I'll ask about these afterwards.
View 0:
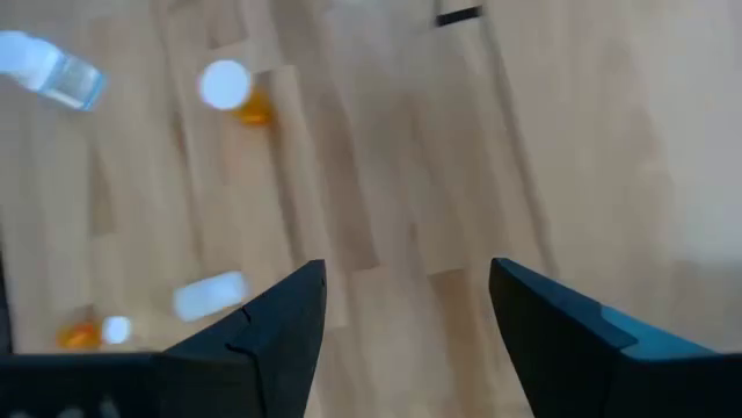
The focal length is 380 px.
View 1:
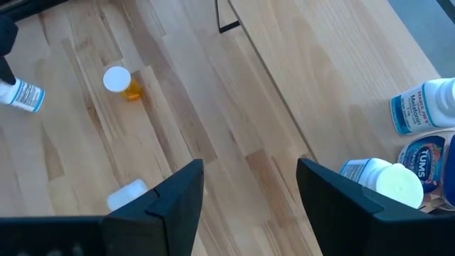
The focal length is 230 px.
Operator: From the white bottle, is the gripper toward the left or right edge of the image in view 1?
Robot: left
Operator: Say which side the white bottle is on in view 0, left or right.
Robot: left
